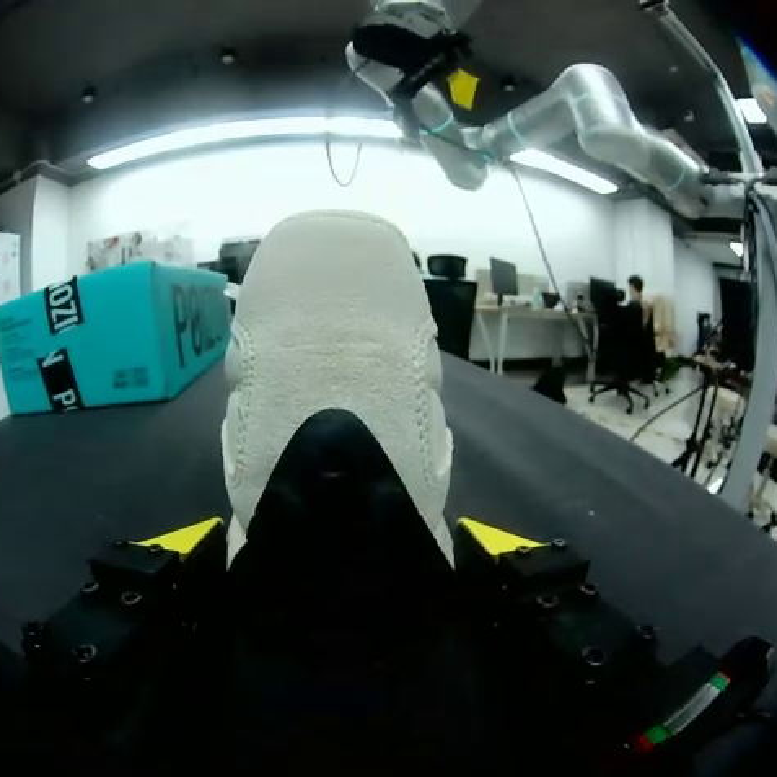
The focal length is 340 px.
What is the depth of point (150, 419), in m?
0.297
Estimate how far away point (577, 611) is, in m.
0.048
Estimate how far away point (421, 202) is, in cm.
298.8
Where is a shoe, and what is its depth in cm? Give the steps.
Pixel: (334, 329)
Edges: (230, 387), (438, 387)
Size in the image = 438 - 230 = 208 px
Real size: about 6.2 cm
Depth = focal length * real size / size in the image = 340 * 6.2 / 208 = 10.1 cm
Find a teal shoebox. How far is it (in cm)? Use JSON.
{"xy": [121, 334], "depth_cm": 31.6}
